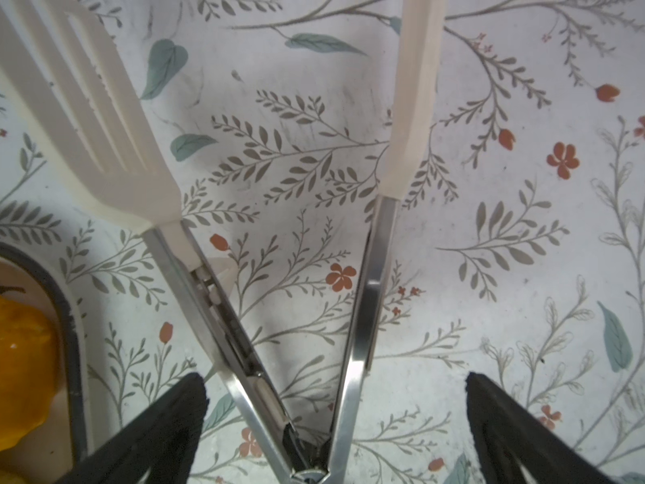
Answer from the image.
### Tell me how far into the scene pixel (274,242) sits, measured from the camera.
14.0 centimetres

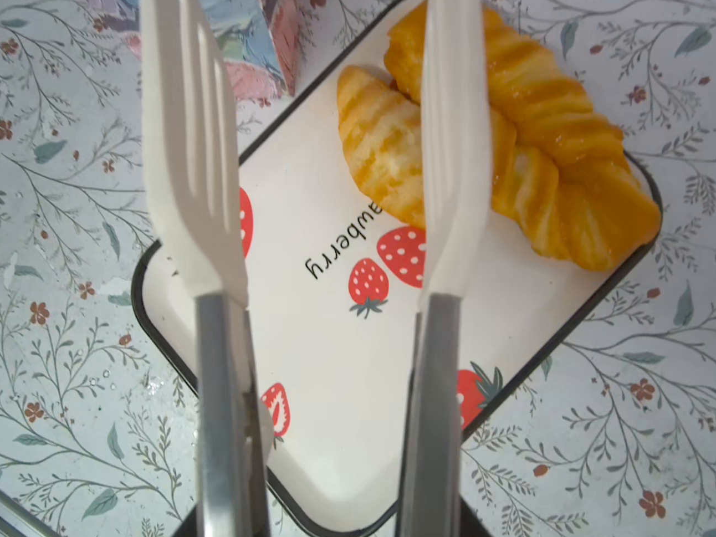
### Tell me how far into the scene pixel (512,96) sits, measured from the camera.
28.2 centimetres

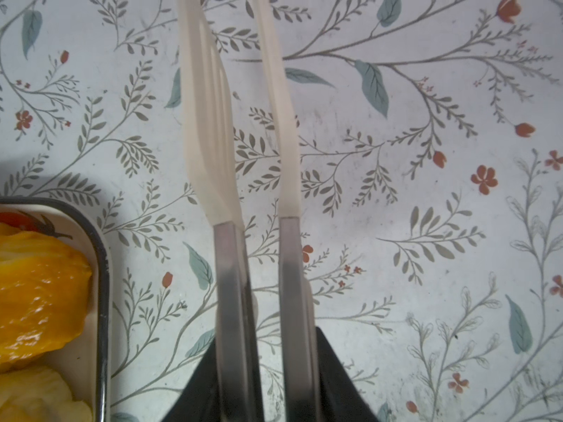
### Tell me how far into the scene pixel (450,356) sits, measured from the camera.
16.1 centimetres

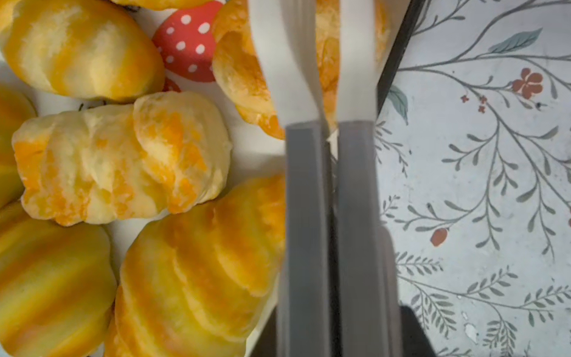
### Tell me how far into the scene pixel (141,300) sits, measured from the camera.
22.9 centimetres

